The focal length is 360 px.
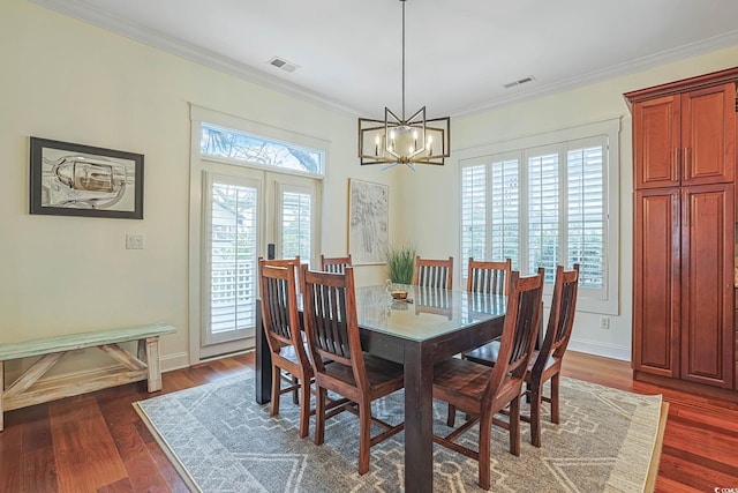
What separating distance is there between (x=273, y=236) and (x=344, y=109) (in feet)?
6.44

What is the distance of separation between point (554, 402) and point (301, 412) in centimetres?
161

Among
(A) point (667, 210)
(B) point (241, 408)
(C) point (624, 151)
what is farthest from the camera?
(C) point (624, 151)

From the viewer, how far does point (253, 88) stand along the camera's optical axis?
3.88m

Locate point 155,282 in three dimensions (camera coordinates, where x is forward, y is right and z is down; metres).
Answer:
(3.21, -1.90, 0.32)

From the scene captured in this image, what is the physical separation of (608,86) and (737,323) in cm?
252

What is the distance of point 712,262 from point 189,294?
444 cm

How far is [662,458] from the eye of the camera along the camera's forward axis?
199cm

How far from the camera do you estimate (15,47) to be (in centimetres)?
257

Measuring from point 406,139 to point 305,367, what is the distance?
299cm

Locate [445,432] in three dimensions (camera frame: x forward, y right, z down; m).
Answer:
(2.24, 0.47, 1.15)

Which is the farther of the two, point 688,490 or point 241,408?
point 241,408

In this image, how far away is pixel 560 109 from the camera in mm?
4121

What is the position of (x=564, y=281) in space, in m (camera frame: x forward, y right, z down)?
(2.04, 1.10, 0.20)

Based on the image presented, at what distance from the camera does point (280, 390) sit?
2.49 metres

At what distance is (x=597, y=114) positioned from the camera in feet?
12.7

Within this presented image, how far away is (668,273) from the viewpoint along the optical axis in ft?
9.91

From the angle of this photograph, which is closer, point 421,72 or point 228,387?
point 228,387

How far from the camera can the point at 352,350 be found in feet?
5.87

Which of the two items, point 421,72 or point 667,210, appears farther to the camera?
point 421,72

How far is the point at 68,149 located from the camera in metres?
2.75

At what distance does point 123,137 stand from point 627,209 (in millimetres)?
4748

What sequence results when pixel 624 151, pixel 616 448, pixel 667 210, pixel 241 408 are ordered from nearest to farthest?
1. pixel 616 448
2. pixel 241 408
3. pixel 667 210
4. pixel 624 151
